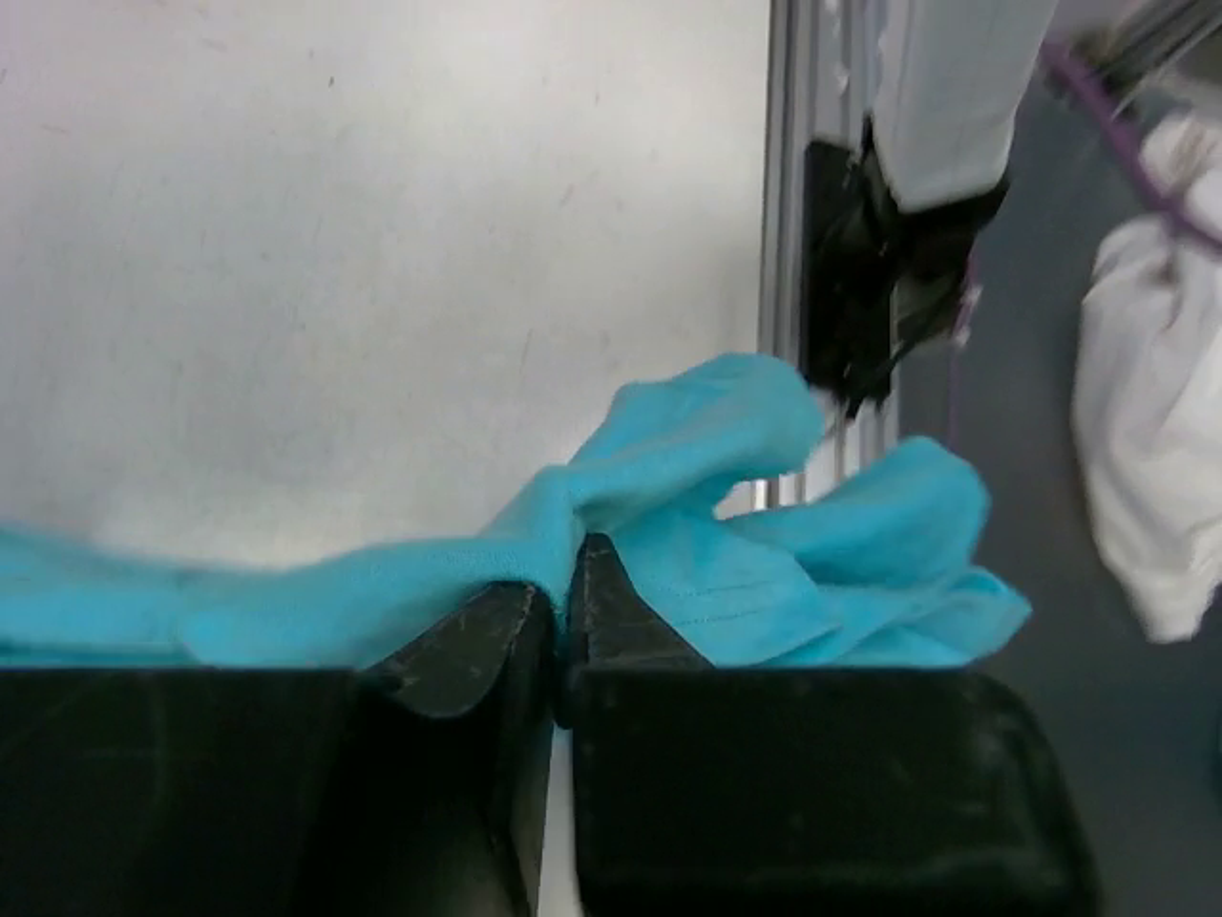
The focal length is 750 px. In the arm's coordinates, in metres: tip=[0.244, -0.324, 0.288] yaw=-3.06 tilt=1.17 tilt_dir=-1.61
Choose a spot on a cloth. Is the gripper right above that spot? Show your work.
Cloth: at (860, 577)
Spot straight below the gripper: (443, 627)
Gap right in the picture ≈ 0.073 m
Gap up in the picture ≈ -0.002 m
Picture right, in the arm's axes = (cos(yaw), sin(yaw)) = (cos(-3.06), sin(-3.06)) = (-0.997, -0.082)
Picture up, in the arm's axes = (-sin(yaw), cos(yaw)) = (0.082, -0.997)
Move = gap right × picture right + gap up × picture up = 0.073 × (-0.997, -0.082) + (-0.002) × (0.082, -0.997) = (-0.073, -0.004) m
Target = tip + move = (0.244, -0.324) + (-0.073, -0.004) = (0.171, -0.328) m
Length of the move = √((-0.073)² + (-0.004)²) = 0.073 m
Lined up (within 0.02 m)? 0.073 ≥ 0.02, so no
